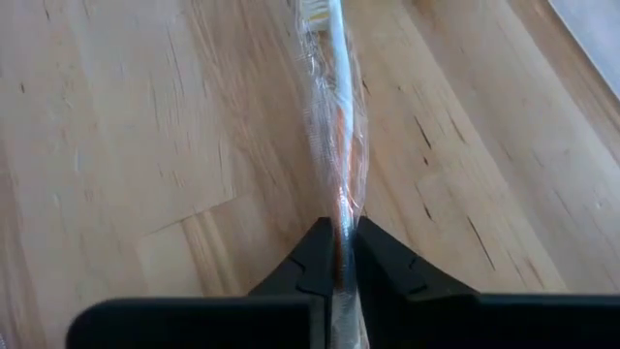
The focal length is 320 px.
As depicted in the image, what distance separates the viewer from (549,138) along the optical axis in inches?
4.87

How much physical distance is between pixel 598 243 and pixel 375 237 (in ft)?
0.306

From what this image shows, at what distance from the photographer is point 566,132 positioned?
0.408ft

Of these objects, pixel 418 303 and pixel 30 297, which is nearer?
pixel 418 303

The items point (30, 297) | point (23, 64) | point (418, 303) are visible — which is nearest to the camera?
point (418, 303)

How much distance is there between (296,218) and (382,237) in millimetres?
37

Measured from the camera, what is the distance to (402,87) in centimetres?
12.7

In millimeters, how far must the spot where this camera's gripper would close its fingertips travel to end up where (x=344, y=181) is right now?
16

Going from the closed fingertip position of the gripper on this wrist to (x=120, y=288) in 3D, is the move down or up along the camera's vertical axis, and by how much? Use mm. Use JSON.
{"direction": "down", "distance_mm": 20}

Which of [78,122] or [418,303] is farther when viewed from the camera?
[78,122]

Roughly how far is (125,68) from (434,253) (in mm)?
140

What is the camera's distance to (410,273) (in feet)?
0.214

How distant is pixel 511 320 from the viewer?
0.114 ft

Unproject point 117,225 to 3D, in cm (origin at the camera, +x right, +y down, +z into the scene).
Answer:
(-7.1, 1.8, 11.0)

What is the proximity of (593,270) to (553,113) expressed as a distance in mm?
61

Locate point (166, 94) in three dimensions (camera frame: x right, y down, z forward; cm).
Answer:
(-5.9, -3.2, 12.3)

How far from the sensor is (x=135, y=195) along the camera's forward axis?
0.372 feet

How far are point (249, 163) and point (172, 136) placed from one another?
0.032 meters

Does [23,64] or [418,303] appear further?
[23,64]

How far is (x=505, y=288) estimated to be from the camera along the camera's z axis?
4.33 inches

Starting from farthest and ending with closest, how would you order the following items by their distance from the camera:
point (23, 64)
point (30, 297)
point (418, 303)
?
point (23, 64) > point (30, 297) > point (418, 303)

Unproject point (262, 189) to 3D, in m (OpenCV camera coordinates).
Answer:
(-0.020, 0.006, 0.115)

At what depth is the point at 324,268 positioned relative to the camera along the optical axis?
6.8 cm

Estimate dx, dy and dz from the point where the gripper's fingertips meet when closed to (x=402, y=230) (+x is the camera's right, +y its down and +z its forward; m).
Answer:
(0.021, 0.002, 0.004)

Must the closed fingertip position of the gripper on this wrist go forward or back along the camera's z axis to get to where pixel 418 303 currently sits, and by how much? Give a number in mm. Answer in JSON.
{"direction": "back", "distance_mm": 56}

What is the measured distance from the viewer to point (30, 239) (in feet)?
0.355
